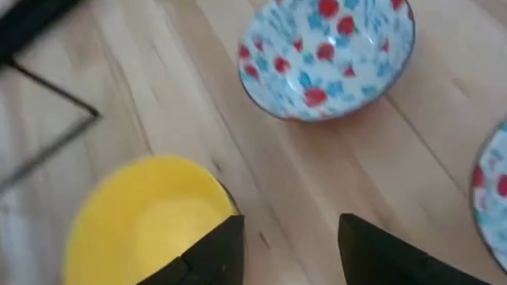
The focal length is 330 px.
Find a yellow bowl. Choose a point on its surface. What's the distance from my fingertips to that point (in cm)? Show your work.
Where the fingertips would meet: pixel (295, 231), depth ≈ 11.0 cm
Yellow bowl: pixel (158, 204), depth ≈ 25.7 cm
Forward = object depth - fingertip depth = 25.7 - 11.0 = 14.7 cm
Right of the fingertips ≈ -9.3 cm
Down from the fingertips ≈ 0.5 cm
Straight-line distance = √(forward² + right² + down²) = √(14.7² + (-9.3)² + 0.5²) = 17.4 cm
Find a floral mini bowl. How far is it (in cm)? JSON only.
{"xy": [327, 45], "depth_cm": 27.2}
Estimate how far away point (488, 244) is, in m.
0.16
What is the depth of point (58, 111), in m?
0.39
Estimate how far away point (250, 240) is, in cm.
26.5
